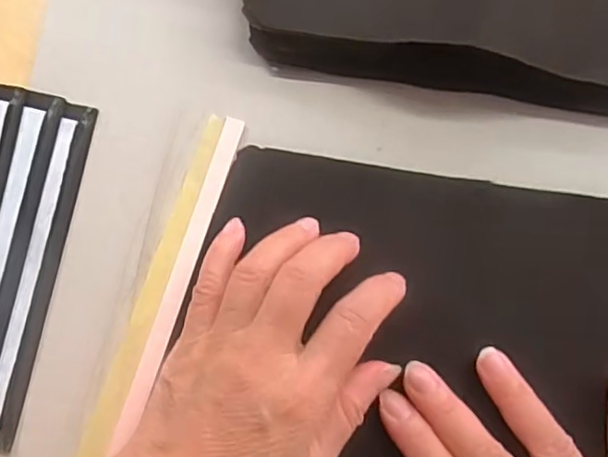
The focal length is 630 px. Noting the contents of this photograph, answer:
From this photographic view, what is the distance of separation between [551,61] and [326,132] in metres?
0.111

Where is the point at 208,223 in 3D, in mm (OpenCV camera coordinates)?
(-49, -3, 311)

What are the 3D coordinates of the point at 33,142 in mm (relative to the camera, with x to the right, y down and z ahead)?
(-140, -44, 310)

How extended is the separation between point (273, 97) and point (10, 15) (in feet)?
0.481

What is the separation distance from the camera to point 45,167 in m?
0.309

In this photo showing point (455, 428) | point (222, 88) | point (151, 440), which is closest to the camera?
point (151, 440)

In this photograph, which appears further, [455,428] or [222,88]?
[222,88]

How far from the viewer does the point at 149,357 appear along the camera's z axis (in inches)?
11.75

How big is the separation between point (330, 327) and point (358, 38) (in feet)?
0.464

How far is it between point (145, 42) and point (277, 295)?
6.20 inches

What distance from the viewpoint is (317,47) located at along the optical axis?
31.5 centimetres

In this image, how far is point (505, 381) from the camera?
300 mm

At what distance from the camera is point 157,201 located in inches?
12.34

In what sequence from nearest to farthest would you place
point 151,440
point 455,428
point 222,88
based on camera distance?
point 151,440 < point 455,428 < point 222,88

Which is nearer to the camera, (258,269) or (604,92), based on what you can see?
(258,269)

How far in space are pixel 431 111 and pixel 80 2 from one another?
0.195 m

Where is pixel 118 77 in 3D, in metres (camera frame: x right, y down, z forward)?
(-0.098, -0.079, 0.320)

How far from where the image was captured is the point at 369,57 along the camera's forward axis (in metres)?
0.317

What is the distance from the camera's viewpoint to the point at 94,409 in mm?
294

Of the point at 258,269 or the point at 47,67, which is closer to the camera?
the point at 258,269

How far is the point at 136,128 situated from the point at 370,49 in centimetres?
12.5

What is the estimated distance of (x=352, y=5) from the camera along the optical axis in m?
0.312

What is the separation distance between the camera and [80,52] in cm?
32.0
